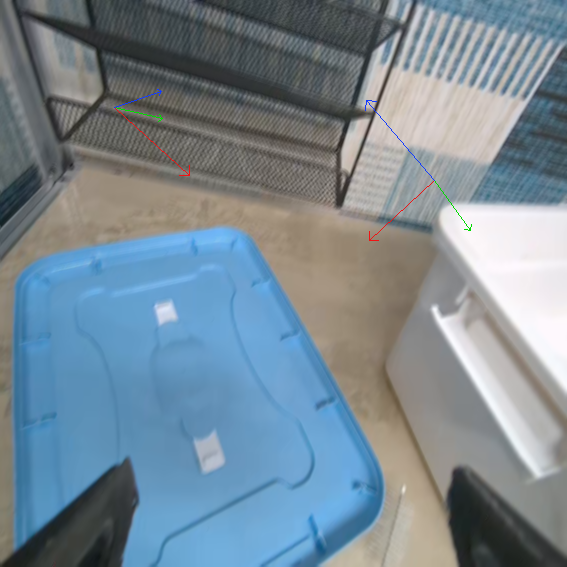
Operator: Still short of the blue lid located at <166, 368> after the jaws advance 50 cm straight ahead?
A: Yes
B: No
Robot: B
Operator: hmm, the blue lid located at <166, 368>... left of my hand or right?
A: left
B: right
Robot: A
